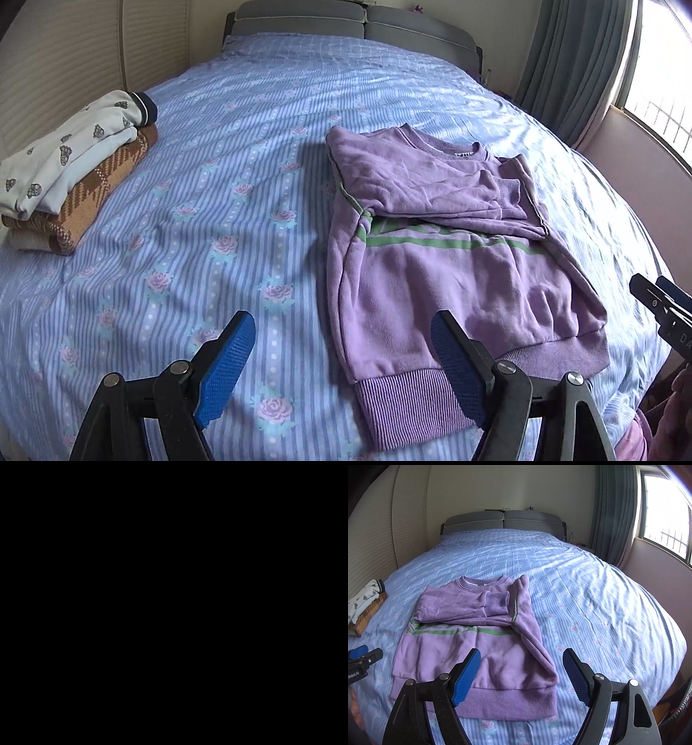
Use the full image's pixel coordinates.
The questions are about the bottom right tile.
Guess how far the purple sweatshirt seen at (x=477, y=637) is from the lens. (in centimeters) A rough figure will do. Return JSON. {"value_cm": 25}
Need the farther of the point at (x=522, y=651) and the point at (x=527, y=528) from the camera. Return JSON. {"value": "point at (x=527, y=528)"}
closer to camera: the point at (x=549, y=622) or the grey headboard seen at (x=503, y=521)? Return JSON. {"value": "point at (x=549, y=622)"}
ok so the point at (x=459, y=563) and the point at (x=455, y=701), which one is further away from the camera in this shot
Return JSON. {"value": "point at (x=459, y=563)"}
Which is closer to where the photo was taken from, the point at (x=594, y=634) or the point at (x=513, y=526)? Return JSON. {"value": "point at (x=594, y=634)"}
